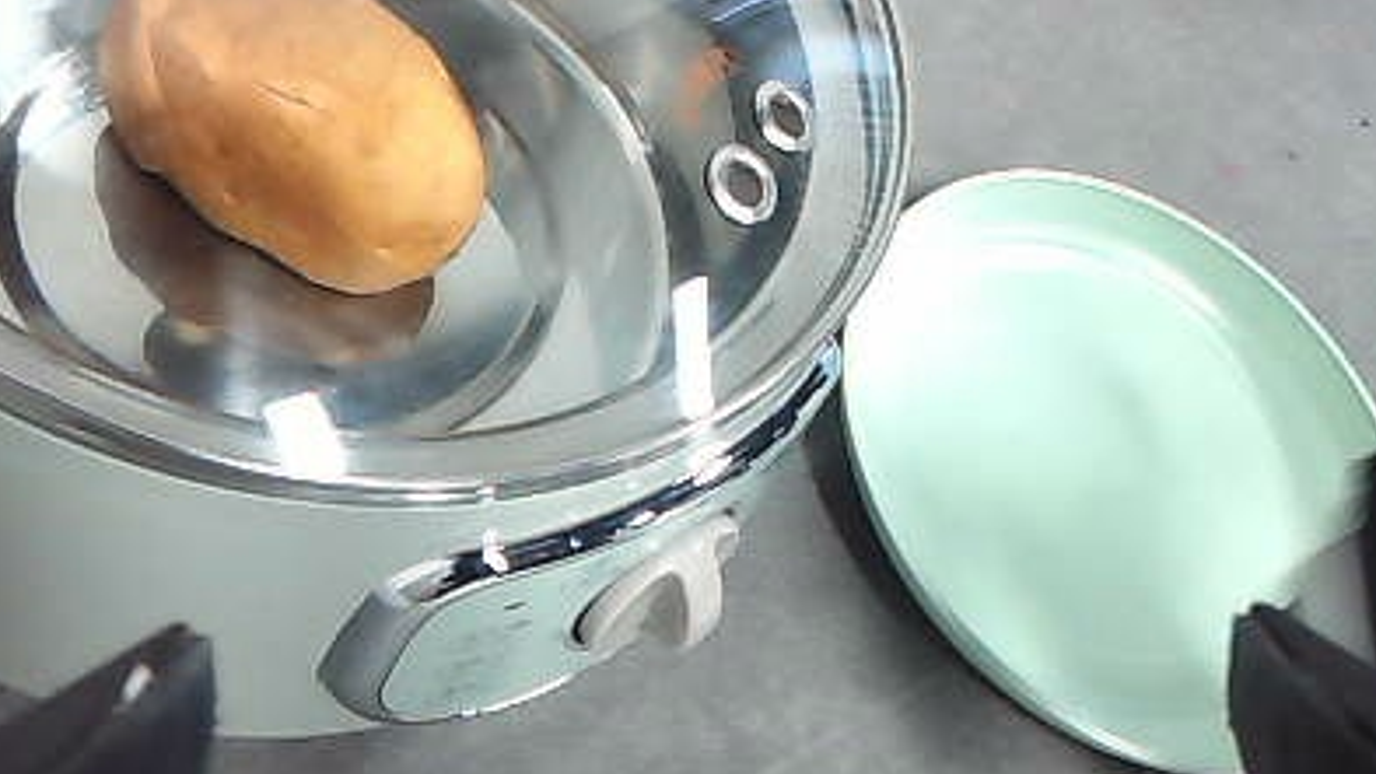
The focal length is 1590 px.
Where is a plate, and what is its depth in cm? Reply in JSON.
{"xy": [1108, 436], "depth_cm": 51.9}
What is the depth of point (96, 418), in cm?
24.9
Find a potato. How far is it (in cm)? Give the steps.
Position in the image: (306, 120)
Edge pixels: (114, 12), (478, 216)
Apparent size = sqrt((478 - 114)^2 + (216 - 12)^2) = 417 px
True size ≈ 8.9 cm
Depth = focal length * true size / apparent size = 1590 * 8.9 / 417 = 33.9 cm
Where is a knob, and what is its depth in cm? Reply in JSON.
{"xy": [666, 593], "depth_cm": 31.7}
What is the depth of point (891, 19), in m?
0.37
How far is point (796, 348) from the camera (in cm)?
31.5
